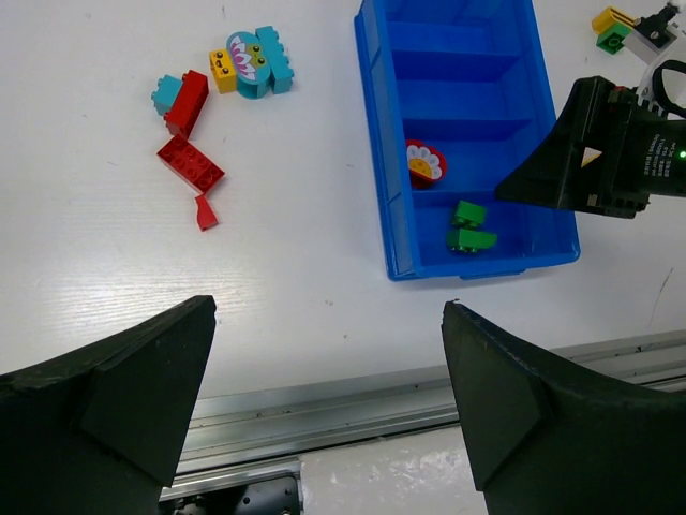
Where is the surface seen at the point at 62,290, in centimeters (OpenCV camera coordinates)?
(-27.1, 2.8, 40.2)

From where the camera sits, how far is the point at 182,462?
1.341ft

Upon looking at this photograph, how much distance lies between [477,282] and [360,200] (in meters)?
0.173

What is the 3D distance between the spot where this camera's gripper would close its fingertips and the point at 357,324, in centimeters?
32.2

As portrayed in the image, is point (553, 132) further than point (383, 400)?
No

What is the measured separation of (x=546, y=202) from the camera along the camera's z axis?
0.358 m

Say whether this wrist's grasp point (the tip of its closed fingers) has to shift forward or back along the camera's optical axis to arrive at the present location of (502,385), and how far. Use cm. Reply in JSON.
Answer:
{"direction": "back", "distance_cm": 5.7}

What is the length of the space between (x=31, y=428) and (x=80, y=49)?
19.91 inches

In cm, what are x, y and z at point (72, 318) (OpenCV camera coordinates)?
(-26.0, 5.4, 40.1)

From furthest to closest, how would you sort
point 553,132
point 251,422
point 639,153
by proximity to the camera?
1. point 251,422
2. point 553,132
3. point 639,153

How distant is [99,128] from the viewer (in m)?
0.432

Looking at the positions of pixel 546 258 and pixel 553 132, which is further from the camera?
pixel 546 258

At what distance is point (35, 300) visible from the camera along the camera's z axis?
1.297 feet

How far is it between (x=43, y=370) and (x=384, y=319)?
40.9 cm

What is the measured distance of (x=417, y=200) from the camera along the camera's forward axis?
46.4 cm

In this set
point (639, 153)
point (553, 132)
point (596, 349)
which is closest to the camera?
point (639, 153)

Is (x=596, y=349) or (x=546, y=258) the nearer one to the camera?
(x=546, y=258)

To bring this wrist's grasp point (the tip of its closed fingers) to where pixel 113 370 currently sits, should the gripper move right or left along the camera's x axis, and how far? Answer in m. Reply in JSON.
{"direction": "left", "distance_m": 0.041}

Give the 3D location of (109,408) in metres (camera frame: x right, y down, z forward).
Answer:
(-0.047, 0.030, 0.084)

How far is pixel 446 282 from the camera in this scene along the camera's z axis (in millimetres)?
499

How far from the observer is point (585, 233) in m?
0.558

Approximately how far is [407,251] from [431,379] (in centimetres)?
16.2

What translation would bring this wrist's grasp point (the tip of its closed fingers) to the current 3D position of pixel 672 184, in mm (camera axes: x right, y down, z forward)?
(246, -73, 154)

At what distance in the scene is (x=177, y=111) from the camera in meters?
0.423

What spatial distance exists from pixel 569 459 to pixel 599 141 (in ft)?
1.119

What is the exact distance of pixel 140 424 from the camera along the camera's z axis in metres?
0.097

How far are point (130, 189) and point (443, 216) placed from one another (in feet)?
1.141
